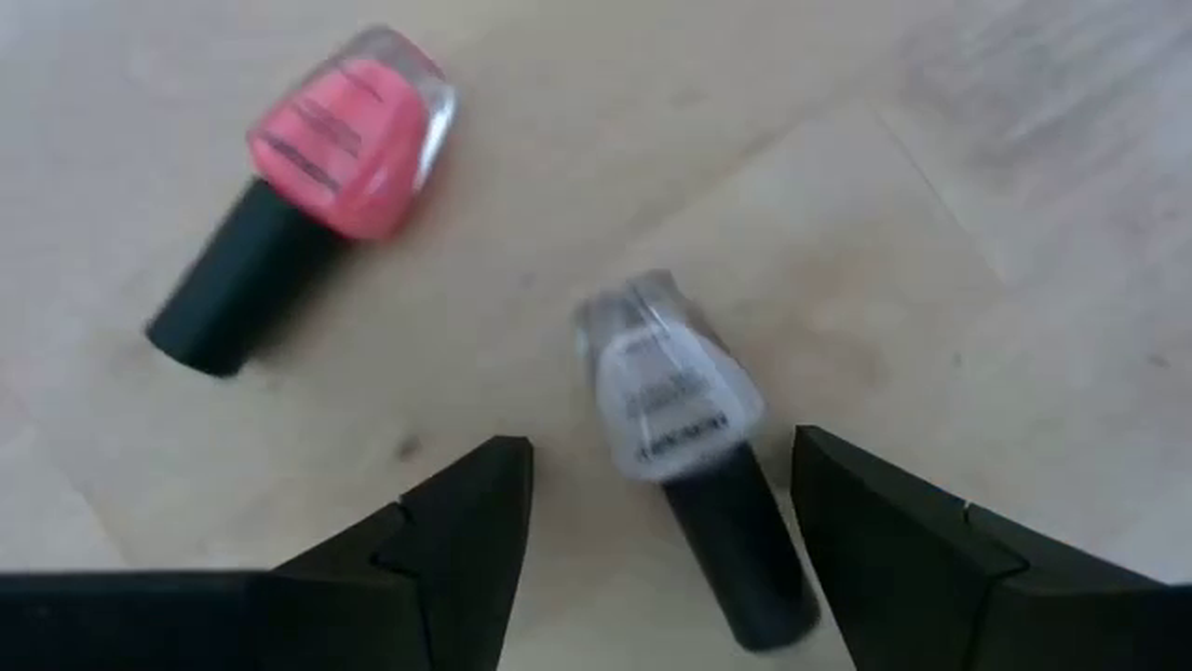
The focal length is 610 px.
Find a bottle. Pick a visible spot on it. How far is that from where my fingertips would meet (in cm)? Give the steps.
Where the fingertips would meet: pixel (656, 447), depth ≈ 11.0 cm
Bottle: pixel (345, 142), depth ≈ 9.2 cm
Ahead = object depth − fingertip depth = 9.2 − 11.0 = -1.8 cm
Right of the fingertips ≈ -4.9 cm
Down from the fingertips ≈ -4.9 cm
Straight-line distance = √(ahead² + right² + down²) = √((-1.8)² + (-4.9)² + (-4.9)²) = 7.2 cm
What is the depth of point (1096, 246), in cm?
10.3
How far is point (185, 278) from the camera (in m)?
0.10
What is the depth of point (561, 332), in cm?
10.4
